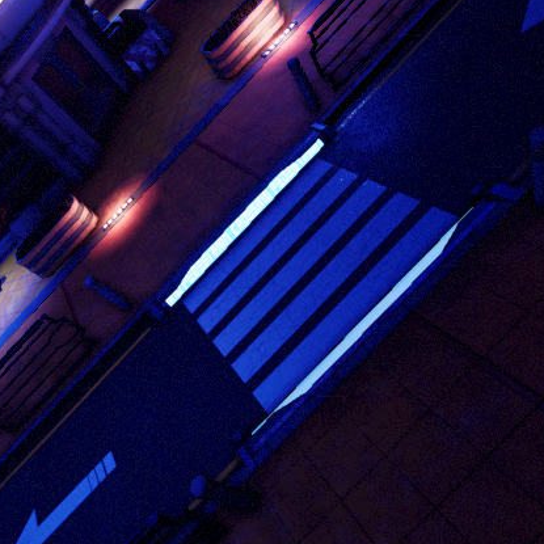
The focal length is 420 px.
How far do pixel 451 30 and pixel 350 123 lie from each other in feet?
7.86

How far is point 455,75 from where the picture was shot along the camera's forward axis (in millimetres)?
7647

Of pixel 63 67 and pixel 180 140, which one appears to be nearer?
pixel 180 140

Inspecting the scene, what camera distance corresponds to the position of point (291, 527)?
4.46 metres

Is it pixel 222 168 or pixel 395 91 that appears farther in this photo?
pixel 222 168

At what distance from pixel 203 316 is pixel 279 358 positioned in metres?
2.00

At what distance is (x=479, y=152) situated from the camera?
6.43 m

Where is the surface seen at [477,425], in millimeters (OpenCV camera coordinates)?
(2093, 1577, 4158)

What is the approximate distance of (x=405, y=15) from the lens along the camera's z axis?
29.6 feet

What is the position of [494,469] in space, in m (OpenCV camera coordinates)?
(2.13, 1.91, 3.86)

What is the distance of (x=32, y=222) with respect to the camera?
13.8 metres

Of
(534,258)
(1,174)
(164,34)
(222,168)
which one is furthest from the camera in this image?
(164,34)

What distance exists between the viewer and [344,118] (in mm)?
8636

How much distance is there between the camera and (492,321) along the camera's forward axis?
4705 millimetres

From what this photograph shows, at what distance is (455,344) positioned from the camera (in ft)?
15.6

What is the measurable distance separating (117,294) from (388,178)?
5432 millimetres

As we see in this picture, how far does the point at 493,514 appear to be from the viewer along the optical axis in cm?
366

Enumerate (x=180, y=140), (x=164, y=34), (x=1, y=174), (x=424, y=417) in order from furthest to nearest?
(x=164, y=34), (x=1, y=174), (x=180, y=140), (x=424, y=417)

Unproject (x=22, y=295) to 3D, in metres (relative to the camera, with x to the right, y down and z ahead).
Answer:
(-7.02, 0.71, 11.65)

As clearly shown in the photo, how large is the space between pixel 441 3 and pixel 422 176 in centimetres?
435

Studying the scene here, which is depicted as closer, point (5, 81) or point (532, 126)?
point (532, 126)

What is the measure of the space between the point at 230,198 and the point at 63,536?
22.4 feet

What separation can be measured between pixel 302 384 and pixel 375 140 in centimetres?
461
